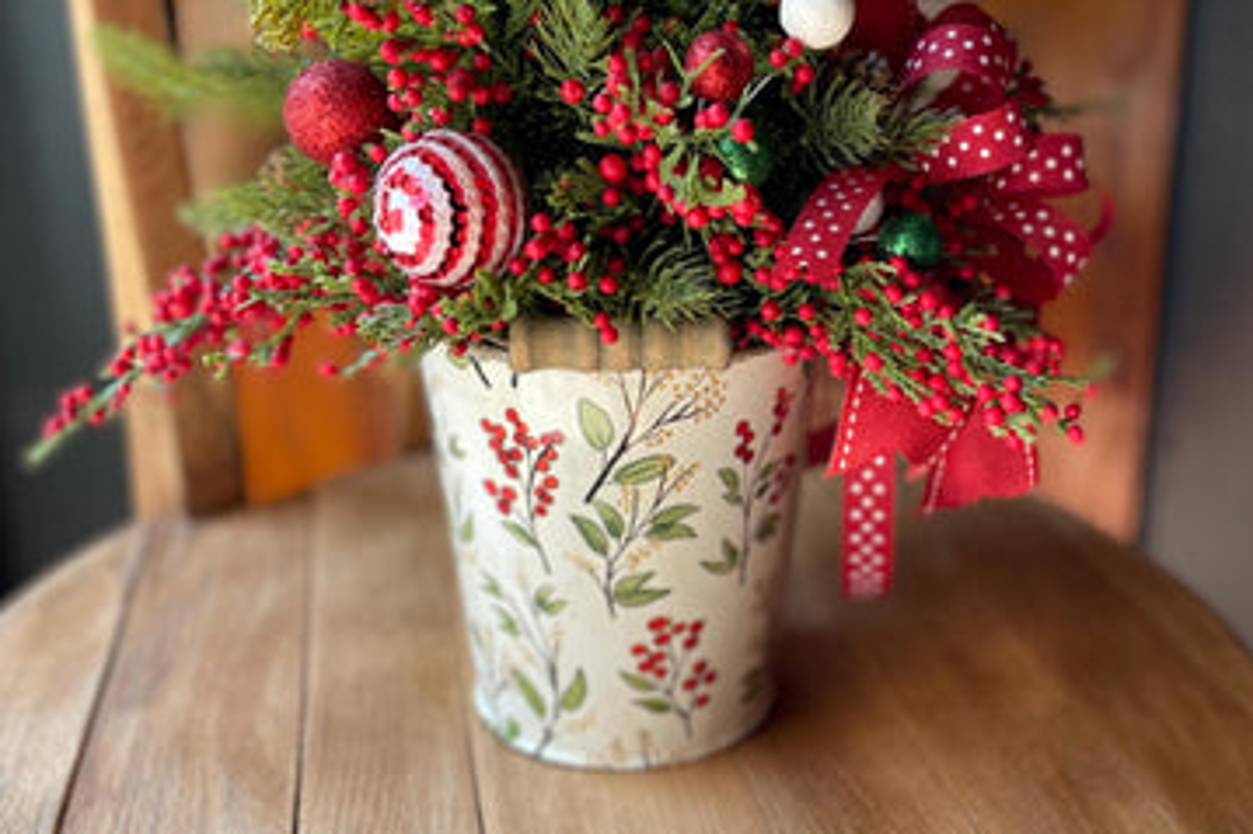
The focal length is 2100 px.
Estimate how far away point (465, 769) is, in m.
0.79
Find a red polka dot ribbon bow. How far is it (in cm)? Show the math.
Location: (979, 242)
Edges: (881, 591), (999, 26)
Size in pixels = √((999 - 881)² + (591 - 26)²) = 577 px
Physical size ≈ 20.1 cm
Depth = focal length × physical size / size in pixels = 2100 × 20.1 / 577 = 73.2 cm
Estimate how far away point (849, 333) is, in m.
0.71
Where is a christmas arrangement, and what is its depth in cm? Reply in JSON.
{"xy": [654, 71], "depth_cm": 66.3}
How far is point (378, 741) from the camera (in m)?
0.80
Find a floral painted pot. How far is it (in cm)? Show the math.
Location: (619, 549)
Edges: (605, 375), (636, 765)
Size in pixels = √((636 - 605)² + (765 - 375)²) = 391 px
Physical size ≈ 14.2 cm
Depth = focal length × physical size / size in pixels = 2100 × 14.2 / 391 = 76.3 cm
